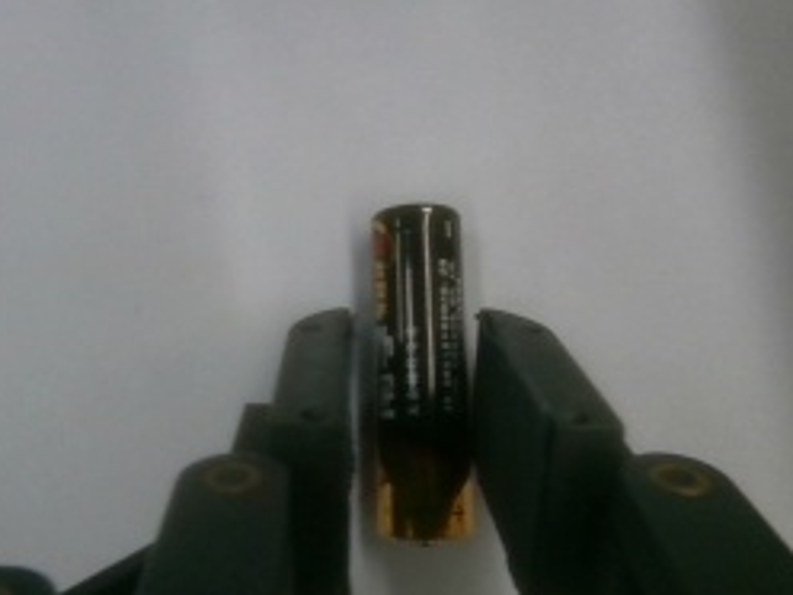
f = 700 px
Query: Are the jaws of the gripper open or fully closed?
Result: The jaws of the gripper are open.
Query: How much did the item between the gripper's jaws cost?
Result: The cost of the item cannot be determined from the photo.
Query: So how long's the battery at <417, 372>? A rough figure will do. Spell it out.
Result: five centimetres
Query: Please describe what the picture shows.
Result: The picture shows a black and gold cylindrical battery on a plain pale surface, positioned between the two dark jaws of a gripper.
